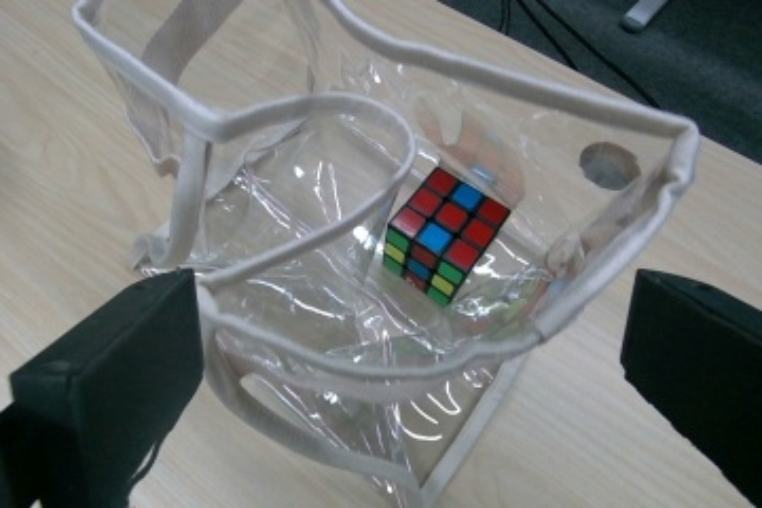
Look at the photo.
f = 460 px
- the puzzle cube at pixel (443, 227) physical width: 56 mm.
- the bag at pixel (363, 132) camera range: 376 mm.
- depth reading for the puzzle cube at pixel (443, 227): 287 mm.
